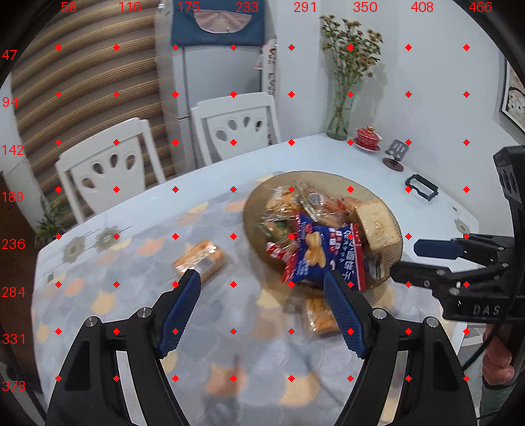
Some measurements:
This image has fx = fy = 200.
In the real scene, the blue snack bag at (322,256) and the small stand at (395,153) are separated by 62.8 cm, point to point.
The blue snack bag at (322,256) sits 22.5 cm from the camera.
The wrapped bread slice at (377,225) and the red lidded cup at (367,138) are 56.1 cm apart.
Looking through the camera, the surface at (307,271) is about 21.4 cm away.
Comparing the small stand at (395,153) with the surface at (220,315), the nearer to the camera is the surface at (220,315).
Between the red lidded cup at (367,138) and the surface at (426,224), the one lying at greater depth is the red lidded cup at (367,138).
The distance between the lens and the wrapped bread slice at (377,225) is 25.6 cm.
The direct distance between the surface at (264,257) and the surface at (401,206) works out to 44.6 cm.
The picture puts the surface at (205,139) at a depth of 65.1 cm.
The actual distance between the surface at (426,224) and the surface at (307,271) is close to 44.7 cm.
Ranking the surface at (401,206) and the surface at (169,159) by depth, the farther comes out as the surface at (169,159).
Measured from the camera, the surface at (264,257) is 25.6 cm away.
